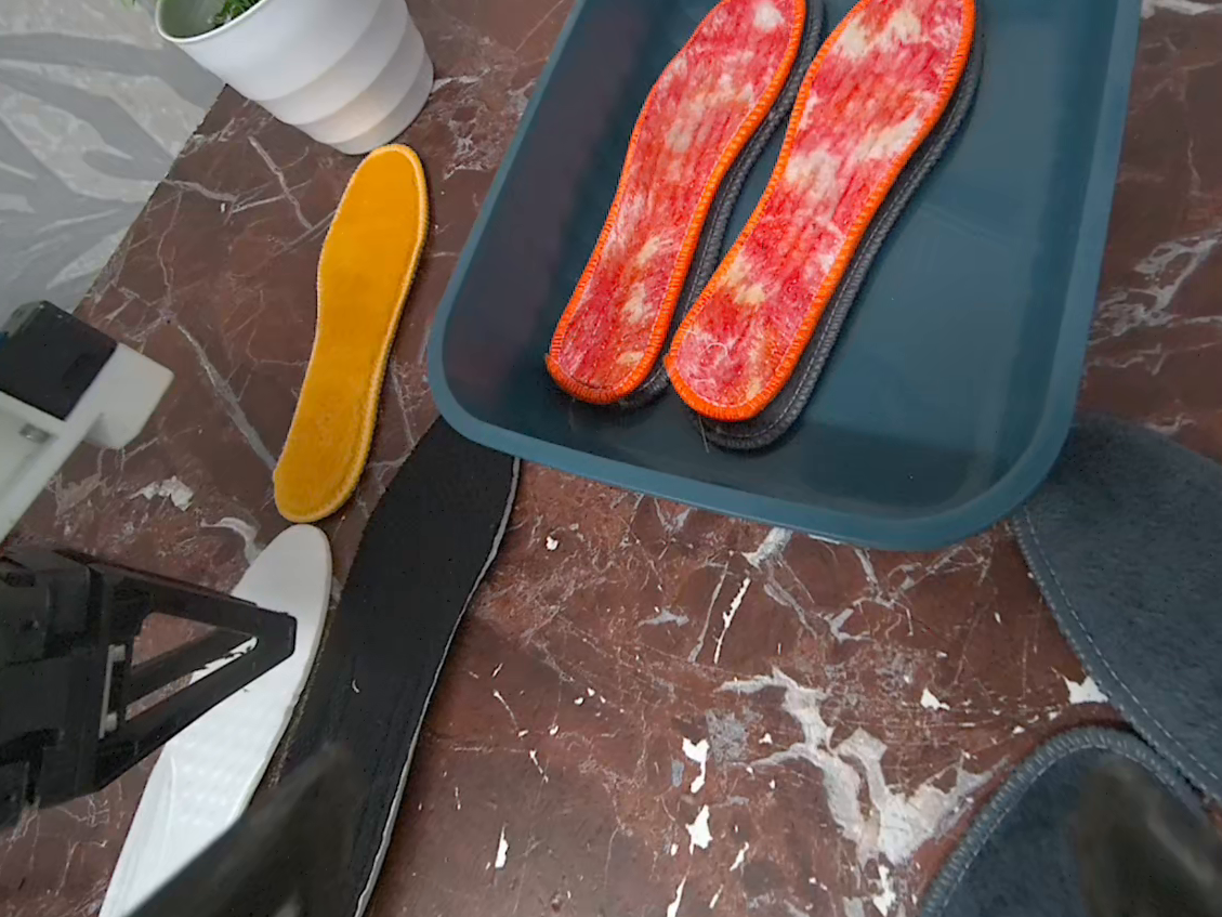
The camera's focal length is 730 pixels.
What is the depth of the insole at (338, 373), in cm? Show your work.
Physical size ~ 23.4 cm
Edges: (299, 521), (400, 145)
Size in pixels = sqrt((400 - 299)**2 + (521 - 145)**2) = 389 px
Distance = focal length * physical size / size in pixels = 730 * 23.4 / 389 = 43.9 cm
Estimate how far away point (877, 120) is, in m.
0.336
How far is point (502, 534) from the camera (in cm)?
34.3
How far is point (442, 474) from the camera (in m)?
0.362
